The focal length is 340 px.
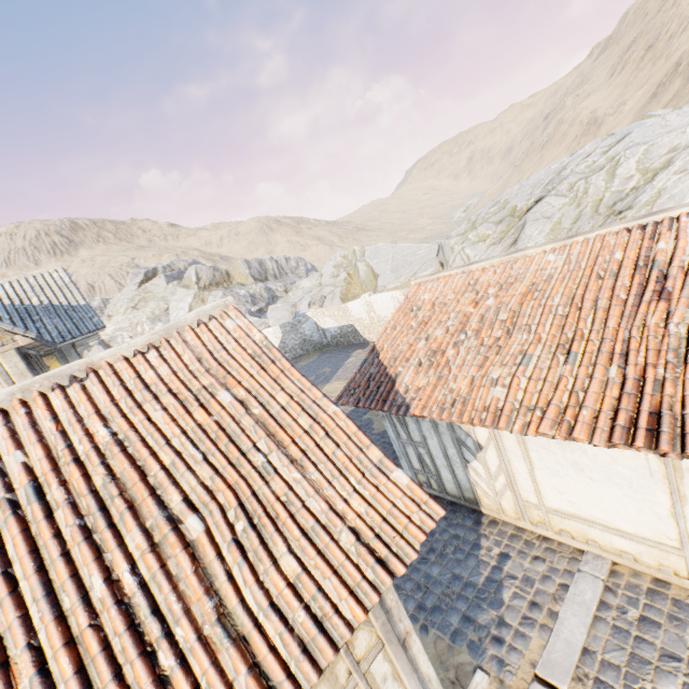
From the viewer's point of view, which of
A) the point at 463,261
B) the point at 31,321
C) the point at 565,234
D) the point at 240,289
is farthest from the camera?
the point at 240,289

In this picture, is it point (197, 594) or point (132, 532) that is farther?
point (132, 532)

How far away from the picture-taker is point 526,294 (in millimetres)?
6281

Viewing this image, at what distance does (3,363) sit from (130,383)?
6.25 meters

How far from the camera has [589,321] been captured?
4965mm

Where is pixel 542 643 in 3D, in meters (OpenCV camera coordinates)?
(2.78, 4.20, 4.85)

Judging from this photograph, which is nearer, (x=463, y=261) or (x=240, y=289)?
(x=463, y=261)

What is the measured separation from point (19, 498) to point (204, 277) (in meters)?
46.7

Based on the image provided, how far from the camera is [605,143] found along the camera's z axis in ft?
53.7

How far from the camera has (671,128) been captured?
1440cm

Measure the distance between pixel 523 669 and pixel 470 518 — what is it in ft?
8.76

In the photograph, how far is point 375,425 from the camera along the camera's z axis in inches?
492

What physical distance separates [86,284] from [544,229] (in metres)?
90.5

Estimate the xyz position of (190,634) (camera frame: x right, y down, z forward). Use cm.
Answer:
(-127, 239, 284)

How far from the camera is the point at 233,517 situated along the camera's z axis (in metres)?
3.51

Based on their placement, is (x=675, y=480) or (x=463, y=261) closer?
(x=675, y=480)

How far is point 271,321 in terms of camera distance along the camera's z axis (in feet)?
101

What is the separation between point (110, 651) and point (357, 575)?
81.5 inches

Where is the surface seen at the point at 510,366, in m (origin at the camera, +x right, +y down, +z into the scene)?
(2.54, 0.34, 5.26)

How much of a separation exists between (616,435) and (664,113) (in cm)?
2108

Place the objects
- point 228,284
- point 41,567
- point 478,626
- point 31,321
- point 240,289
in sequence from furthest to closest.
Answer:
point 228,284
point 240,289
point 31,321
point 478,626
point 41,567

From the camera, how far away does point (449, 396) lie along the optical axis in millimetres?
5656

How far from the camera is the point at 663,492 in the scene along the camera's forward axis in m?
4.42
